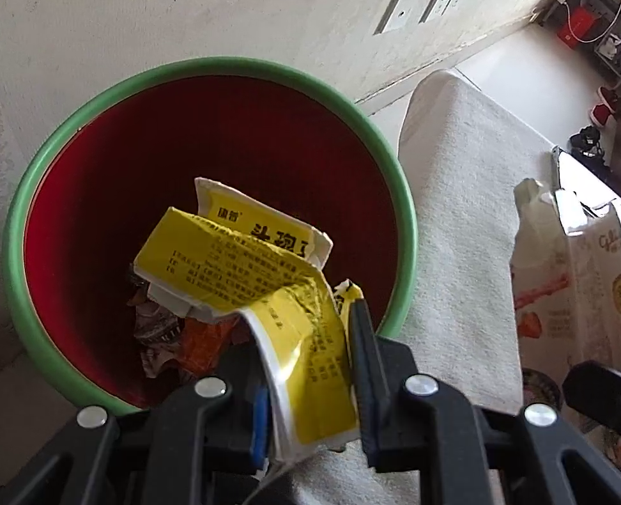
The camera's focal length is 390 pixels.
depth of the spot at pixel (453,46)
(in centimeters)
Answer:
105.1
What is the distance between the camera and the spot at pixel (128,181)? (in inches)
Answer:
11.5
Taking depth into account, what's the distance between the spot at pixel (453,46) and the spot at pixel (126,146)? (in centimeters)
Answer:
113.3
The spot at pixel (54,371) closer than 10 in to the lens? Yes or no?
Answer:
yes
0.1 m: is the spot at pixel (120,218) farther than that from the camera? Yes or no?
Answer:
yes
